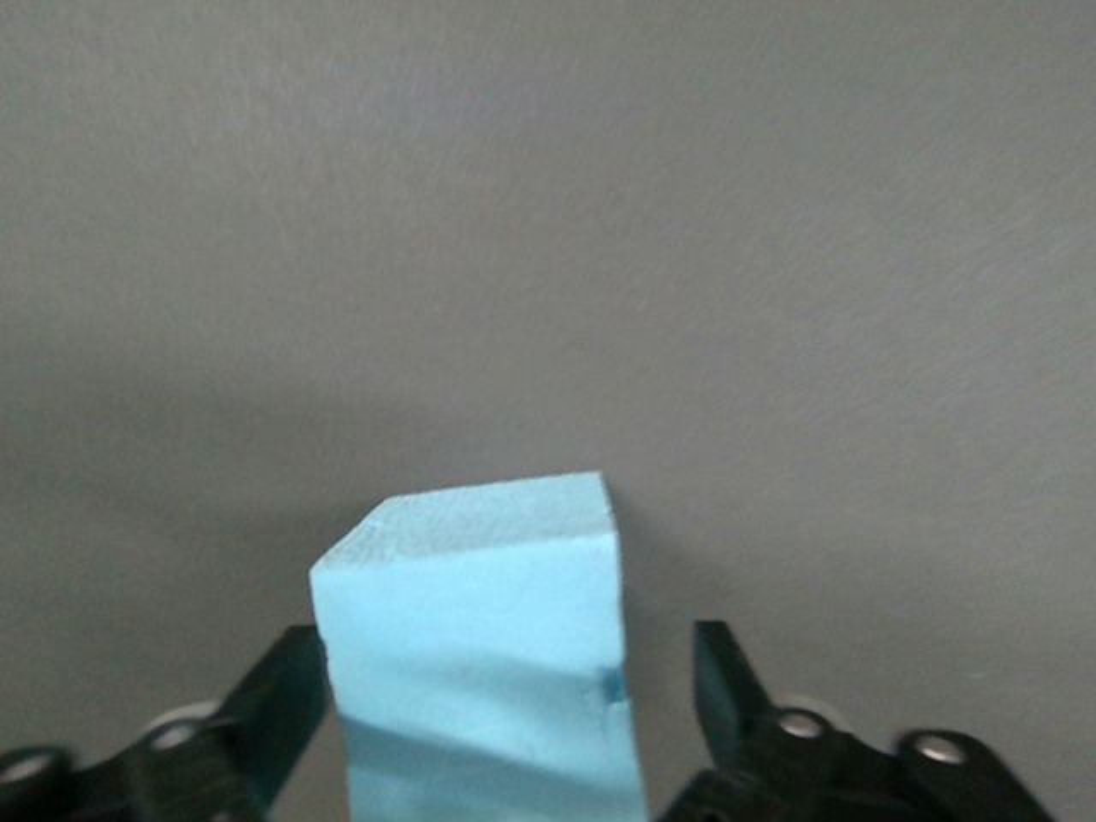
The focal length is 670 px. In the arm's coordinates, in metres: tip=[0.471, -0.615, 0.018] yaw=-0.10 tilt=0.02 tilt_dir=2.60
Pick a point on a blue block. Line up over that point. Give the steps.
Blue block: pixel (480, 651)
Where the gripper would land: (511, 669)
Offset right in the picture ≈ -0.002 m
Offset up in the picture ≈ 0.020 m
Picture right, in the arm's axes = (cos(yaw), sin(yaw)) = (cos(-0.10), sin(-0.10)) = (0.995, -0.100)
Picture up, in the arm's axes = (-sin(yaw), cos(yaw)) = (0.100, 0.995)
Move = offset right * picture right + offset up * picture up = -0.002 * (0.995, -0.100) + 0.020 * (0.100, 0.995) = (0.000, 0.020) m
New position = tip + move = (0.471, -0.615) + (0.000, 0.020) = (0.471, -0.595) m
Distance to move = sqrt(0.000^2 + 0.020^2) = 0.02000 m
Lined up before the move (within 0.02 m)? 0.02000 >= 0.02, so no
